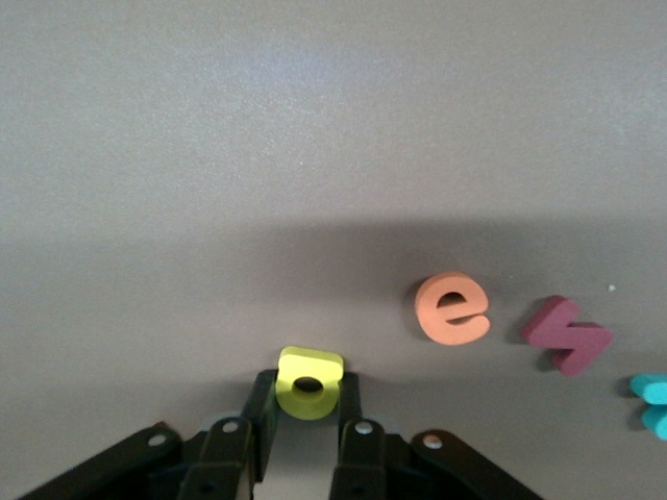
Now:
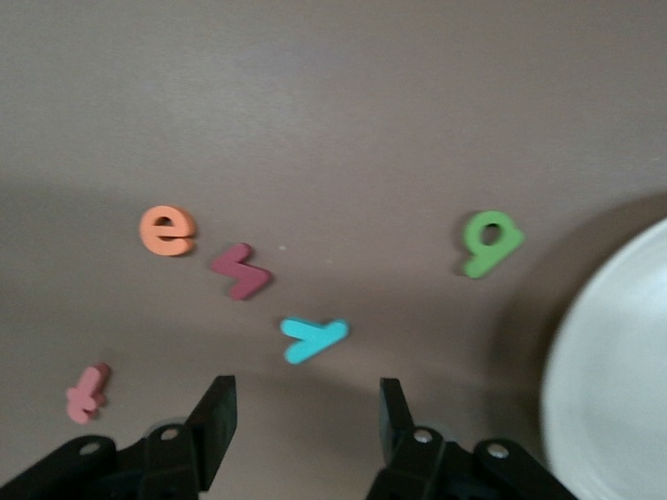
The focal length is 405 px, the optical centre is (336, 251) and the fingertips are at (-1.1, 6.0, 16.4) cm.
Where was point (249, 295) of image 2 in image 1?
[588, 364]
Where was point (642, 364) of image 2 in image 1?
out of view
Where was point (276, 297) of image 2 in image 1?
[613, 354]
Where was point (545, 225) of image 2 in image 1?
out of view
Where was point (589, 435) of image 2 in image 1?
out of view
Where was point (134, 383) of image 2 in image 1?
out of view
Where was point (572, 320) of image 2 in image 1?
out of view
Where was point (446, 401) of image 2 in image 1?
out of view
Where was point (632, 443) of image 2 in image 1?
out of view
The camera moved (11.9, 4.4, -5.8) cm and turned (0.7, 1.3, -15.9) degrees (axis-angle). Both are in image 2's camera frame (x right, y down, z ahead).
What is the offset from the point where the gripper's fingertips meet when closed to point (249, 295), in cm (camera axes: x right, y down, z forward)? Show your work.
In image 1: (588, 364)
Lens distortion: small
Corrected for the turn = (588, 364) rotated by (-0.7, -1.3, 15.9) degrees = (536, 431)
Shift in x = 536 − 249 = 287 px
Pixels from centre = 536 − 336 = 200 px
Depth = (focal length × move right − pixels from centre × move ahead) / shift = (405 × 11.9 − 200 × (-5.8)) / 287 = (4819.5 − (-1160)) / 287 = 5979.5 / 287 = 20.8 cm
Right of the camera = (x − centre x) × depth / focal length = (249 − 336) × 20.8 / 405 = -4.5 cm
Down from the camera = (y − centre y) × depth / focal length = (295 − 251) × 20.8 / 405 = 2.3 cm
From the fingertips = (right, down, depth) − fingertips = (-4.5, 2.3, 20.8) − (-1.1, 6.0, 16.4) = (-3.4, -3.7, 4.4) cm
Would closing now pinch that exact spot? no
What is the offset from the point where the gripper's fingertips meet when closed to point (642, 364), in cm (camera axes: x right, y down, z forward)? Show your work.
In image 1: out of view, so can't triangulate
Depth by eye ≈ 19.8 cm
Right of the camera ≈ 15.2 cm
Down from the camera ≈ 5.6 cm
From the fingertips = (right, down, depth) − fingertips = (15.2, 5.6, 19.8) − (-1.1, 6.0, 16.4) = (16.3, -0.4, 3.4) cm
Would closing now pinch that exact spot? no
